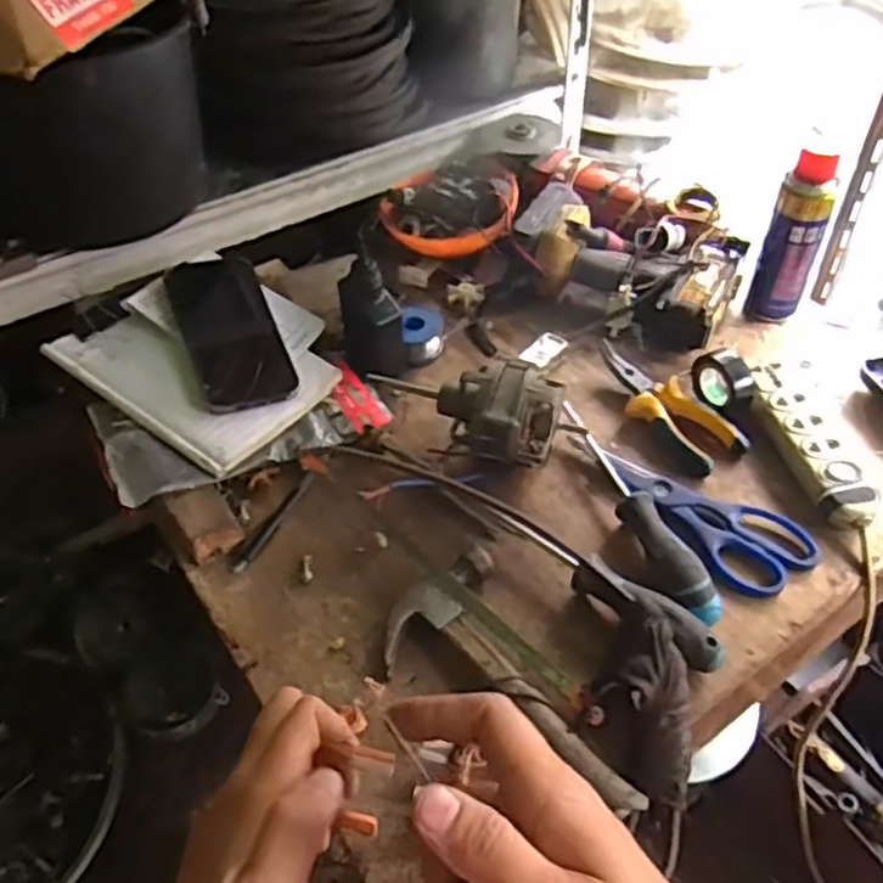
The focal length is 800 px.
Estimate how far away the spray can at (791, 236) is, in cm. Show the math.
Edges: (822, 151), (769, 323)
Real span across the view ≈ 17.0 cm
Span in the image = √((822 - 769)² + (323 - 151)²) = 180 px
Distance = focal length · real span / span in the image = 800 · 17.0 / 180 = 75.6 cm
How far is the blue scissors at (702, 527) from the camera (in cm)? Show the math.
Edges: (593, 454), (819, 548)
Real span across the view ≈ 19.6 cm
Span in the image = √((819 - 593)² + (548 - 454)²) = 245 px
Distance = focal length · real span / span in the image = 800 · 19.6 / 245 = 64.0 cm
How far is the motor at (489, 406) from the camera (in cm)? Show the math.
Edges: (366, 377), (587, 433)
Real span across the view ≈ 19.2 cm
Span in the image = √((587 - 366)² + (433 - 377)²) = 228 px
Distance = focal length · real span / span in the image = 800 · 19.2 / 228 = 67.4 cm
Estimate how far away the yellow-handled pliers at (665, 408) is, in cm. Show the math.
Edges: (604, 339), (737, 458)
Real span across the view ≈ 15.7 cm
Span in the image = √((737 - 604)² + (458 - 339)²) = 178 px
Distance = focal length · real span / span in the image = 800 · 15.7 / 178 = 70.6 cm
